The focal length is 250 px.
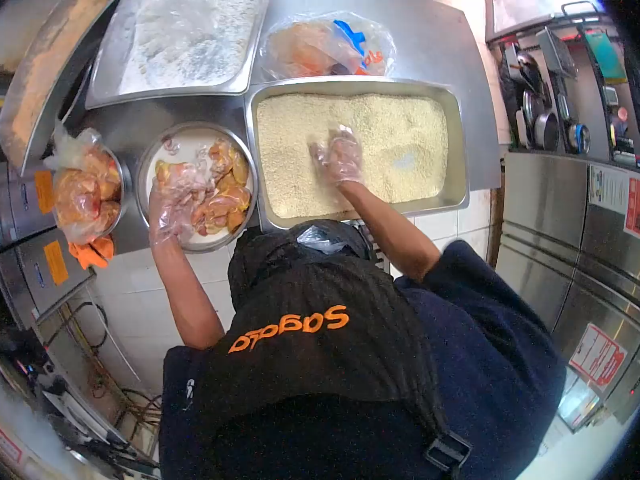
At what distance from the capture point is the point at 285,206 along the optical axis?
55.3 cm

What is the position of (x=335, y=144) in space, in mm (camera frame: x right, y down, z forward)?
(37, -208, 510)

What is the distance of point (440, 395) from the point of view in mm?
238

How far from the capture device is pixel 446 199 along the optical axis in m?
0.62

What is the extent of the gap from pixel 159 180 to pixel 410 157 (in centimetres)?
58.9

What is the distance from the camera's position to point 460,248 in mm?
273

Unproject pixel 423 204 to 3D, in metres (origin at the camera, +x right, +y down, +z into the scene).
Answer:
(0.281, -0.095, 0.624)

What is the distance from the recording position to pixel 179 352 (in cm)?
30.1

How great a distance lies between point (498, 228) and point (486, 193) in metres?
0.29

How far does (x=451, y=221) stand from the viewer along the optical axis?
63.69 inches

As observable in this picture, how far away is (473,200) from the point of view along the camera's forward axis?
1574mm

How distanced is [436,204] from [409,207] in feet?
0.29

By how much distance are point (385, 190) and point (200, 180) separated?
17.04 inches

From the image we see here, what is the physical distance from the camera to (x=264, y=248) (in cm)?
42.9

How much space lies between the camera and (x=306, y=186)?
1.805 ft

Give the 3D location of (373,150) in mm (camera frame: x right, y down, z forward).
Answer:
(134, -219, 571)

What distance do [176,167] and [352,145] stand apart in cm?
37.0
